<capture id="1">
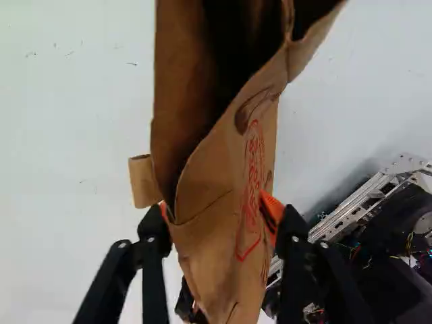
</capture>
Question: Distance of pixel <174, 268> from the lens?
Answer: Roughly 51.1 centimeters.

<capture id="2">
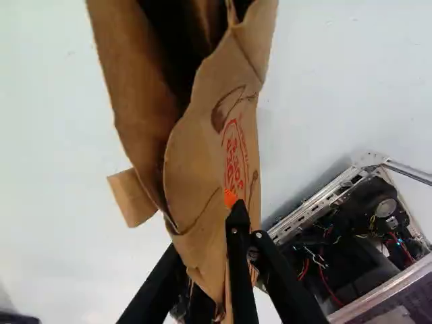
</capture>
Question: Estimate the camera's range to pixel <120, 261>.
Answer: Looks like 61.0 centimeters.

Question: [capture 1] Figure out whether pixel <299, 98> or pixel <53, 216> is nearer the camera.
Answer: It's pixel <299, 98>.

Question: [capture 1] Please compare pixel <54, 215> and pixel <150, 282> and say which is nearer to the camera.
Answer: It looks like pixel <150, 282> is nearer.

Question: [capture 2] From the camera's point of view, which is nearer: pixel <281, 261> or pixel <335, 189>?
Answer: pixel <281, 261>

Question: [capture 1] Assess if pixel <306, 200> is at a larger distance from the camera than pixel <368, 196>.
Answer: yes

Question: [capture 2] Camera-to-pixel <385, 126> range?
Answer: The depth is 46.9 centimeters.

